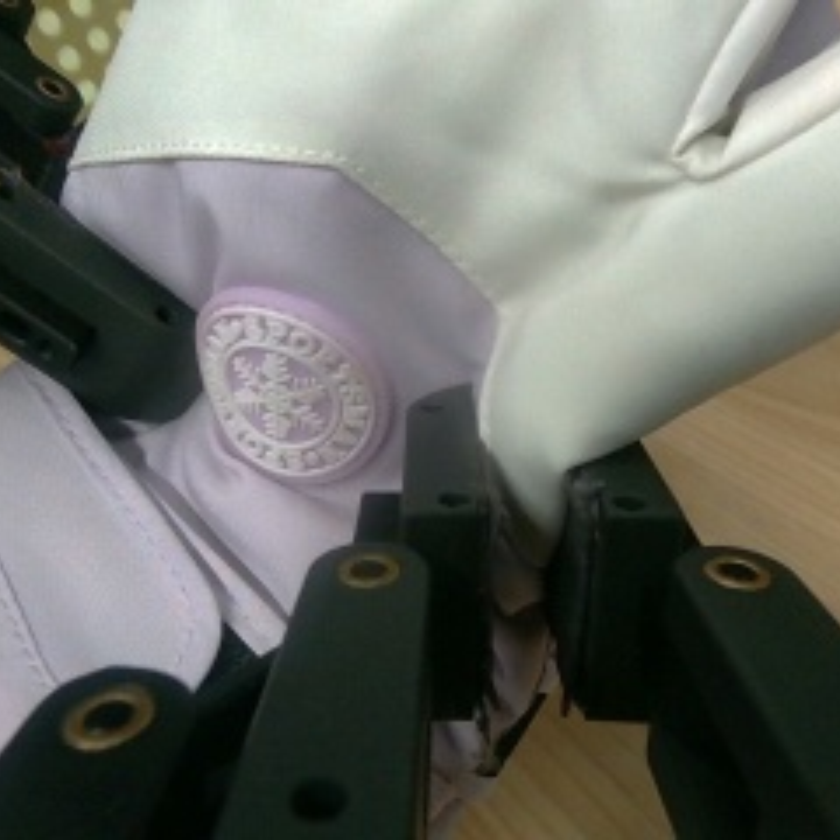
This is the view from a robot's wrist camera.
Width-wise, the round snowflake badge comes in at 2.7 cm.
